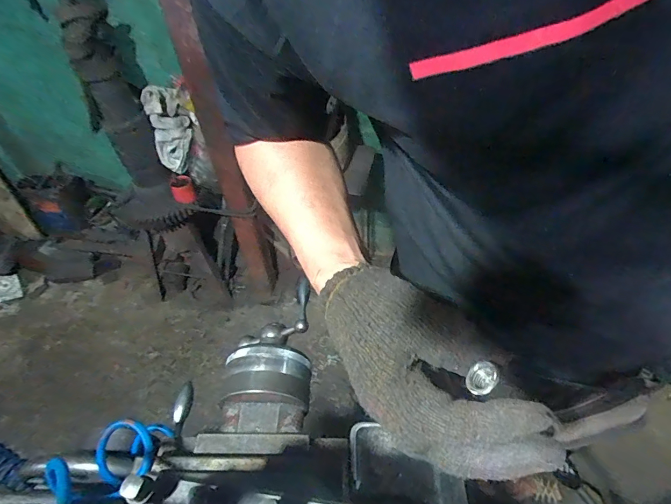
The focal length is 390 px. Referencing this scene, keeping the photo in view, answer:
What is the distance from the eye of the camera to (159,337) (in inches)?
60.59

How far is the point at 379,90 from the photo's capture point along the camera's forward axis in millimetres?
227

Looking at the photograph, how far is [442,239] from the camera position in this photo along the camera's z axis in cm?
36.3

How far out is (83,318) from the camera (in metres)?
1.63

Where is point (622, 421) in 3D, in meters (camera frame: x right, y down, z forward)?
(0.336, 0.198, 0.462)

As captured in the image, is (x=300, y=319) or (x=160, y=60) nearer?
(x=300, y=319)

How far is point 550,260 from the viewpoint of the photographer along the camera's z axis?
0.990ft

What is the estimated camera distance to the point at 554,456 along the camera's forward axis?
0.22 metres

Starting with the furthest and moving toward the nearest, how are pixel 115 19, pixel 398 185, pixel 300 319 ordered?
pixel 115 19 → pixel 300 319 → pixel 398 185

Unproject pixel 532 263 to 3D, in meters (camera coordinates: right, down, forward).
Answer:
(0.156, 0.009, 0.313)

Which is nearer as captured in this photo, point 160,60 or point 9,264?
point 160,60

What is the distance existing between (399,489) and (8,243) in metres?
2.46

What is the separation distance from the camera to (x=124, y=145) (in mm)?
1113

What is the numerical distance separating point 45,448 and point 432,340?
1.54 metres

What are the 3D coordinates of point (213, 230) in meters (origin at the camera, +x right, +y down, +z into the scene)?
(-0.462, -0.080, 1.489)

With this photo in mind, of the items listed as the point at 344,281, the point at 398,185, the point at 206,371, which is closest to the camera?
the point at 344,281

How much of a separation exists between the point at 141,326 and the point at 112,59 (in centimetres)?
97.8

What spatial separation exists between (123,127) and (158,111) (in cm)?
14.6

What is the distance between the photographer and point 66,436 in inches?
50.95

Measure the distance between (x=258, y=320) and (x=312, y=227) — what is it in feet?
4.18

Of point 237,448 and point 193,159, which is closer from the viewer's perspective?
point 237,448

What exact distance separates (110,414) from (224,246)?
2.213ft

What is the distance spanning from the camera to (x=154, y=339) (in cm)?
153.2
